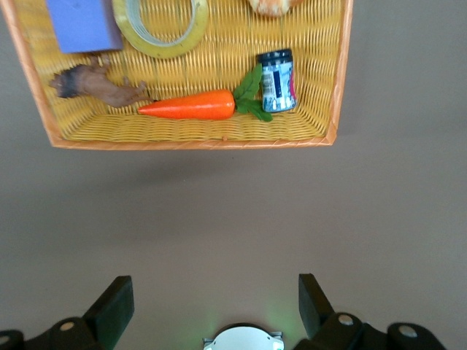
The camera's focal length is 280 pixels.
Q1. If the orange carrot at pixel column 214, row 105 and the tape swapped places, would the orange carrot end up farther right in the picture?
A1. no

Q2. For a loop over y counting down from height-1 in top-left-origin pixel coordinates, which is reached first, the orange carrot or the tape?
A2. the orange carrot

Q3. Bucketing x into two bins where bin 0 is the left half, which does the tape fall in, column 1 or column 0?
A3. column 0

